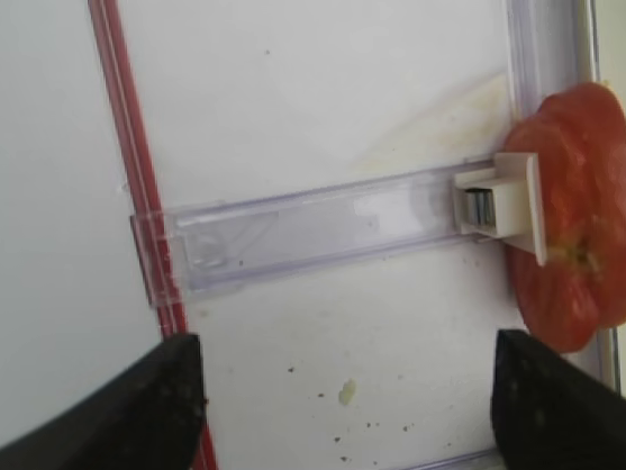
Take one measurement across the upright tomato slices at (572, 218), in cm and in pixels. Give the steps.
Physical span ≈ 8.8 cm
Edge pixels: (545, 98), (597, 330)
Apparent span = √((597 − 545)² + (330 − 98)²) = 238 px
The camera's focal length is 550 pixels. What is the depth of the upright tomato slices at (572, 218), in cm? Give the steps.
Distance = focal length × physical span / apparent span = 550 × 8.8 / 238 = 20.3 cm
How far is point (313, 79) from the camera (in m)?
0.227
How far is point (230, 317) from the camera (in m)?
0.238
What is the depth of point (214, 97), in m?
0.223
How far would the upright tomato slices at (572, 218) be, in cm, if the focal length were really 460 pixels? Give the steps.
Distance = focal length × physical span / apparent span = 460 × 8.8 / 238 = 17.0 cm
